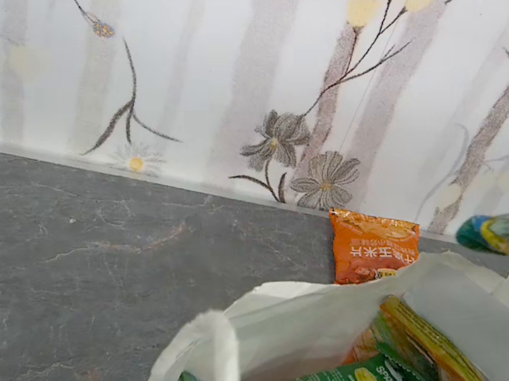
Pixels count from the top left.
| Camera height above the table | 40.1 cm. |
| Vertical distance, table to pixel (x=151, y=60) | 14.3 cm. |
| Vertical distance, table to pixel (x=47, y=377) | 0.0 cm. |
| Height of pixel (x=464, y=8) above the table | 30.0 cm. |
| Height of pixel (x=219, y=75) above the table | 14.4 cm. |
